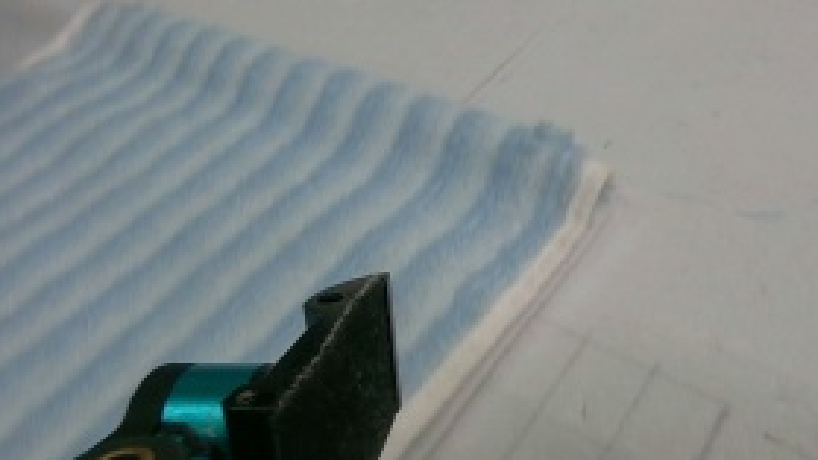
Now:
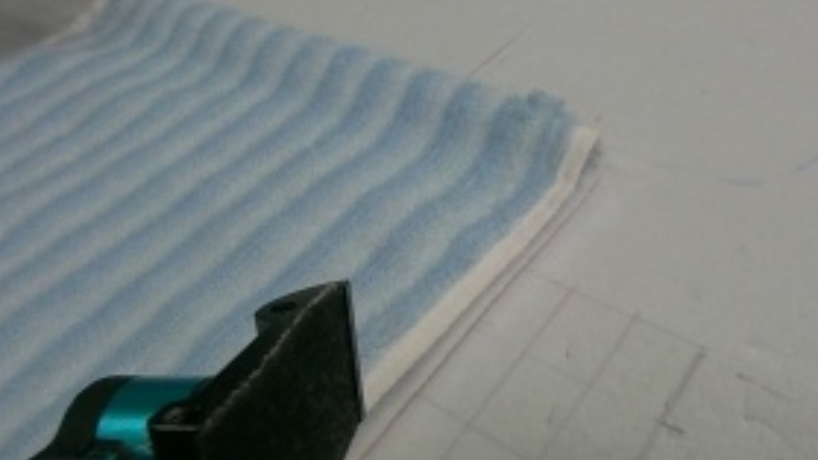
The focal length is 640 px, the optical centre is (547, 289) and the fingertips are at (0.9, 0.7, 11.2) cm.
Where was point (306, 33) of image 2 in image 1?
[296, 55]
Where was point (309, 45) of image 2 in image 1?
[300, 68]
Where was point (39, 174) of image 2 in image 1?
[19, 213]
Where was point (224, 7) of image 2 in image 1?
[208, 25]
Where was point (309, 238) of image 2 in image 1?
[306, 287]
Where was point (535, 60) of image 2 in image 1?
[537, 79]
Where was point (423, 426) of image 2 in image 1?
out of view
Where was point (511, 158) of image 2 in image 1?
[518, 194]
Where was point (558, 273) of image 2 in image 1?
[571, 322]
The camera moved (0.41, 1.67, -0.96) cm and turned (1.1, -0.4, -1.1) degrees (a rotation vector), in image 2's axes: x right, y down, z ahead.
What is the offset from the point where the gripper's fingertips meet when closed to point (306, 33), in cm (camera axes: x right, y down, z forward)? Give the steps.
Same point in image 1: (296, 55)
Lens distortion: small
With the camera's turn undone = (296, 55) rotated by (-1.1, 0.4, 1.1) degrees = (307, 65)
Parallax in y = 65 - 33 = 32 px
Pixels from centre = 65 - 289 = -224 px
Depth = (focal length × move down - pixels from centre × move ahead) / parallax = (640 × 1.67 - (-224) × (-0.96)) / 32 = (1068.8 - 215.04) / 32 = 853.76 / 32 = 26.7 cm
Right of the camera = (x - centre x) × depth / focal length = (306 - 547) × 26.7 / 640 = -10.1 cm
Down from the camera = (y - centre y) × depth / focal length = (33 - 289) × 26.7 / 640 = -10.7 cm
Offset = (right, down, depth) - fingertips = (-10.1, -10.7, 26.7) - (0.9, 0.7, 11.2) = (-11.0, -11.4, 15.5) cm
Between the fingers? no
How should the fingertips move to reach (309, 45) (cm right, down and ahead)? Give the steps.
Same point in image 1: (300, 68)
Lens distortion: small
With the camera's turn undone = (300, 68) rotated by (-1.1, 0.4, 1.1) degrees = (311, 78)
Parallax in y = 78 - 45 = 33 px
Pixels from centre = 78 - 289 = -211 px
Depth = (focal length × move down - pixels from centre × move ahead) / parallax = (640 × 1.67 - (-211) × (-0.96)) / 33 = (1068.8 - 202.56) / 33 = 866.24 / 33 = 26.2 cm
Right of the camera = (x - centre x) × depth / focal length = (309 - 547) × 26.2 / 640 = -9.7 cm
Down from the camera = (y - centre y) × depth / focal length = (45 - 289) × 26.2 / 640 = -10.0 cm
Offset = (right, down, depth) - fingertips = (-9.7, -10.0, 26.2) - (0.9, 0.7, 11.2) = (-10.6, -10.7, 15.0) cm
Between the fingers? no
